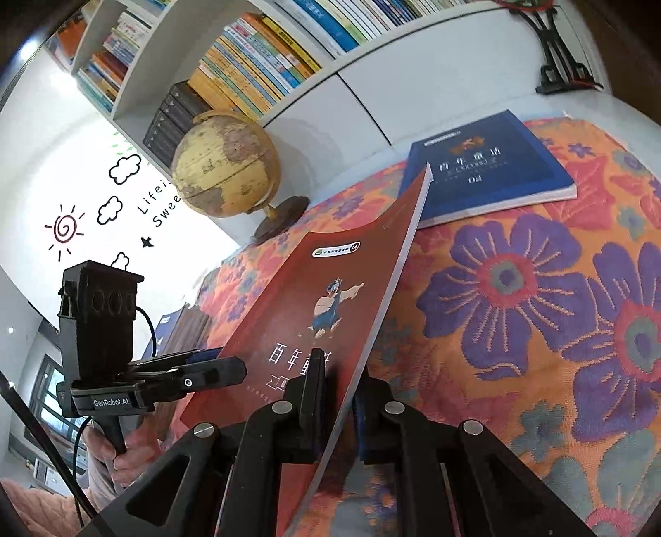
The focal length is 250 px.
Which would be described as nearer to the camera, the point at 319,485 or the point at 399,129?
the point at 319,485

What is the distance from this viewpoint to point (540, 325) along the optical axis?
0.316 ft

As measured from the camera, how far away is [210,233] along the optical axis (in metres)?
1.851

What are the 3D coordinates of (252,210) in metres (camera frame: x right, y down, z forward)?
(-0.155, -0.159, 0.452)

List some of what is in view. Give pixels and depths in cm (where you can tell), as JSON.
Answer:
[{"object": "bookshelf", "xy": [256, 62]}, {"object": "red book", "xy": [314, 306], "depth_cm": 18.7}, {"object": "flowered cloth", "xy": [537, 314], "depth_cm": 10.1}, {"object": "globe", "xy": [225, 165], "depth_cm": 31.8}]

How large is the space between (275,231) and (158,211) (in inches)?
65.97

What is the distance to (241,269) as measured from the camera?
16.56 inches

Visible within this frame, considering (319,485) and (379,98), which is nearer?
(319,485)

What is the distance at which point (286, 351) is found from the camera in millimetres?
175

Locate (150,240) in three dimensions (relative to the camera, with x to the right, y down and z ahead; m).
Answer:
(-1.280, -0.366, 1.415)

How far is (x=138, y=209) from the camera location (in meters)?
1.353

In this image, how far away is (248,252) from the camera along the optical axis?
0.445 meters

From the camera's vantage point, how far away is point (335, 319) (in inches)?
6.16

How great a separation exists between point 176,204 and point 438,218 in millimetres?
2039

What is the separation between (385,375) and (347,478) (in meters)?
0.065

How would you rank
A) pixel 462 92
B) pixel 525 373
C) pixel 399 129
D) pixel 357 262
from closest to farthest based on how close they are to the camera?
1. pixel 525 373
2. pixel 357 262
3. pixel 462 92
4. pixel 399 129

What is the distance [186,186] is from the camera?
0.329 m

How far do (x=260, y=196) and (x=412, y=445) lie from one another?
0.428 meters
